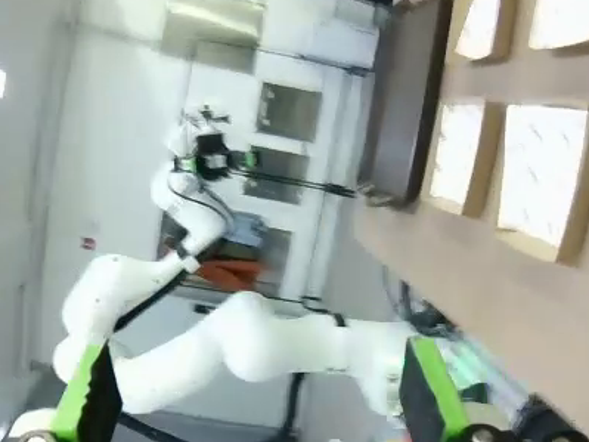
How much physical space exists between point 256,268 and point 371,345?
3.317m

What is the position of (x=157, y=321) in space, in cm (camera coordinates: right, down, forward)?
(-114.3, 85.0, 434.5)

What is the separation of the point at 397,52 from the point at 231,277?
3.368 metres

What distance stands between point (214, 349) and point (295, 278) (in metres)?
3.659

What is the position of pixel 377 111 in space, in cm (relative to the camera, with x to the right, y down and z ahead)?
(16.9, -22.0, 106.2)

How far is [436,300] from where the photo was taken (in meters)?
0.706

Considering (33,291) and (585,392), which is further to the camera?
(33,291)

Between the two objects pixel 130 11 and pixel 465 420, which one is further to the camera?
pixel 130 11

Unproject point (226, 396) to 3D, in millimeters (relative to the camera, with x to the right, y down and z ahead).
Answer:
(-606, 1622, 4731)

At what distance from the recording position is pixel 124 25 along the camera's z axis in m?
4.101

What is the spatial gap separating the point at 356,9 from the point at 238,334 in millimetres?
3929

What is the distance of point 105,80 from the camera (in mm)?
4154

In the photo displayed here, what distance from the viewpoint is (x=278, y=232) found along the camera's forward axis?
4.497 metres

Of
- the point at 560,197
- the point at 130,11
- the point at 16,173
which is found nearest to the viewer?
the point at 560,197

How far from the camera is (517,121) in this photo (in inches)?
20.33

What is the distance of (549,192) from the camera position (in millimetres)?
463

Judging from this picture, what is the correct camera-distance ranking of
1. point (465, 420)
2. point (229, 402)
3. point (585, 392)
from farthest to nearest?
point (229, 402)
point (585, 392)
point (465, 420)

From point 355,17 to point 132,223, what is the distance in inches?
100.78

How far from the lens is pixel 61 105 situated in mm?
4106

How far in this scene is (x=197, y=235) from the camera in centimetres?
105.9

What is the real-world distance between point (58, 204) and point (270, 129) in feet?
6.319

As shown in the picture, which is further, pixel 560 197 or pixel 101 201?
pixel 101 201

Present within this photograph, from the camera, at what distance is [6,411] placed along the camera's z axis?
374.9 centimetres
